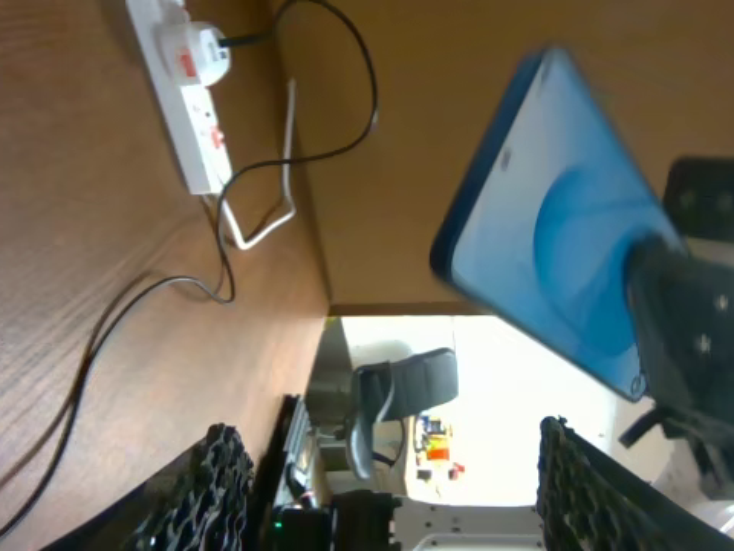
**Could you estimate how much farther the spot at pixel (419, 136) is from the camera than the spot at pixel (592, 285), in centimeters?**
Approx. 64.5cm

**Tell me how far into the scene the spot at pixel (317, 184) sits, measured from the camera. Answer in centimeters.**
Approx. 91.7cm

**For this image, is the camera closer to the spot at pixel (595, 326) or not, when compared with the spot at pixel (468, 366)? Reply YES or NO.**
YES

**Which object has the greater depth, the spot at pixel (471, 461) or the spot at pixel (355, 305)?**
The spot at pixel (471, 461)

**The spot at pixel (471, 461) is how far from the spot at pixel (355, 305), in centimeters?**
Approx. 256.6cm

